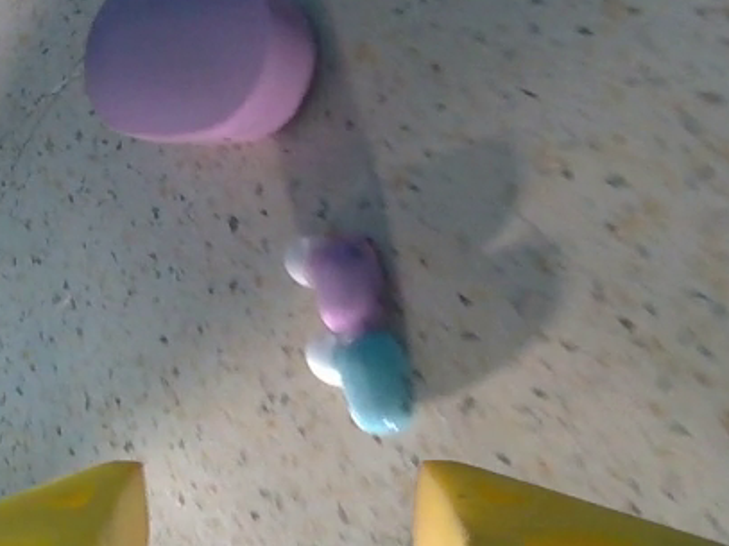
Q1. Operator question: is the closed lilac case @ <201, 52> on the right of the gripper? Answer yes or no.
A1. No

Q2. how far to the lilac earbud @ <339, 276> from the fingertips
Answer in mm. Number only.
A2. 64

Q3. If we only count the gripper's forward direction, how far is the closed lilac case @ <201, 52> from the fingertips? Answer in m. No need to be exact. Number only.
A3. 0.09

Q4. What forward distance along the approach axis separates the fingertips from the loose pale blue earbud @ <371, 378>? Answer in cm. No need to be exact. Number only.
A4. 5

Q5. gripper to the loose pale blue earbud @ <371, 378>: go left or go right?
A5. right

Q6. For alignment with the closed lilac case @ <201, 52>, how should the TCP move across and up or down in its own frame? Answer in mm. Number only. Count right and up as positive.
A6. (-17, 40)

